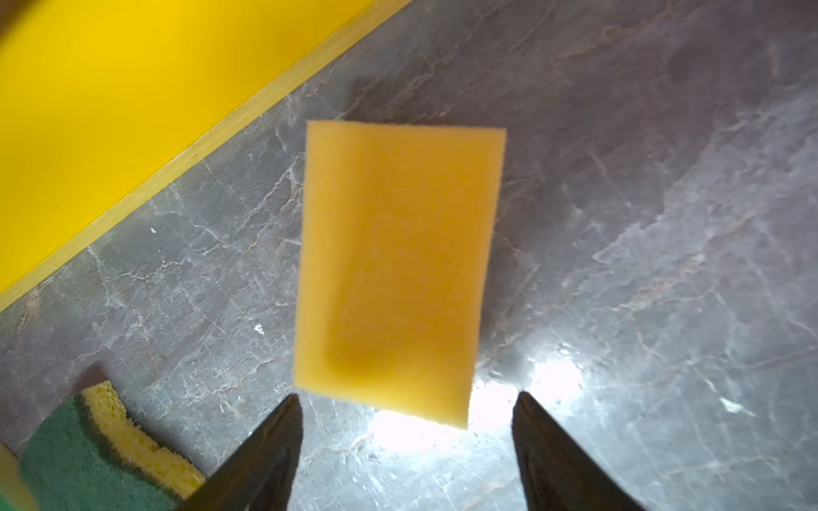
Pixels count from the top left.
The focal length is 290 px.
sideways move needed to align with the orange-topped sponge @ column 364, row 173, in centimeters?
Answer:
left: 1.5 centimeters
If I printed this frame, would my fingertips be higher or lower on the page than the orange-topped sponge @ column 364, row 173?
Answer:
lower
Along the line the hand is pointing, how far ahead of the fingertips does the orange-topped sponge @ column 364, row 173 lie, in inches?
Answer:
roughly 1.6 inches
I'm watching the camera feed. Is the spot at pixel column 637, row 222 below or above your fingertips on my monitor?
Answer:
above
